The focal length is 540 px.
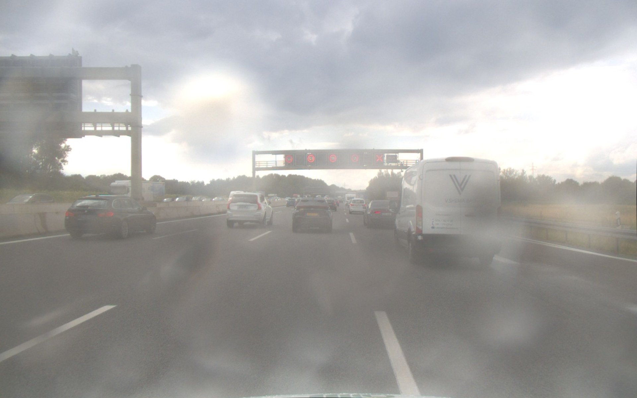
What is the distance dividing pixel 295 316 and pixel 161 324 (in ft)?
5.64

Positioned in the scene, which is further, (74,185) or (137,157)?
(137,157)

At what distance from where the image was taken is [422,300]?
8.26 m

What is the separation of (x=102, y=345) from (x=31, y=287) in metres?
4.26

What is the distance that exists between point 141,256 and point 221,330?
8292mm

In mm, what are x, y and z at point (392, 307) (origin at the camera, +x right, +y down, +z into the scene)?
(988, 1527, 7676)

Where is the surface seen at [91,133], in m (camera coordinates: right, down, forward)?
(-16.20, -4.16, 37.41)

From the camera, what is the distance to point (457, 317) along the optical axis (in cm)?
710

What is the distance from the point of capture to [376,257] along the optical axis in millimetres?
14434

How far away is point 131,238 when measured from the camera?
784 inches

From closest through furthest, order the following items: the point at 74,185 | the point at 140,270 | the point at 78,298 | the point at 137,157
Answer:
the point at 78,298, the point at 140,270, the point at 74,185, the point at 137,157

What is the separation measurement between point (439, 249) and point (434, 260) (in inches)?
10.2

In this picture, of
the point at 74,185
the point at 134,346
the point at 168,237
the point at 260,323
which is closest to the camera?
the point at 134,346

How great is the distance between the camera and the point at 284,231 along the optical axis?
2565cm

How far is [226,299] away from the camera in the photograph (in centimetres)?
809

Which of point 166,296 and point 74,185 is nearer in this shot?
point 166,296

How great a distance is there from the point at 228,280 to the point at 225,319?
3.11m

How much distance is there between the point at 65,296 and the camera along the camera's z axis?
27.0 ft

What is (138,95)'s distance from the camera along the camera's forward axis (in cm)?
3637

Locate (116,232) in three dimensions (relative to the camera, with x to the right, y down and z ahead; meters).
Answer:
(-6.40, 1.08, 16.57)

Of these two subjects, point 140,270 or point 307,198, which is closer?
point 140,270

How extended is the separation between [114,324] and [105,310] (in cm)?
89

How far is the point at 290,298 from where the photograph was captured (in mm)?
8249
